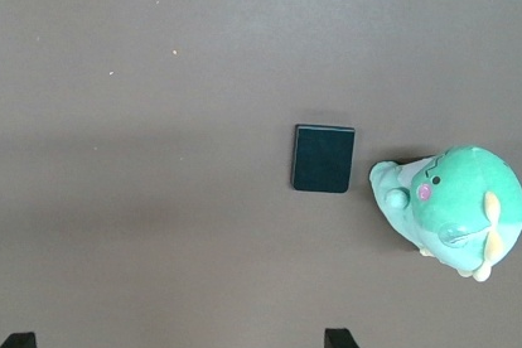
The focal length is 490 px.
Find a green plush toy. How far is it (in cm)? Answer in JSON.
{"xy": [455, 203], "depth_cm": 45.5}
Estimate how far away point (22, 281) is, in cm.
66.5
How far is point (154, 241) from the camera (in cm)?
64.9
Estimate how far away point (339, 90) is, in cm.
60.4
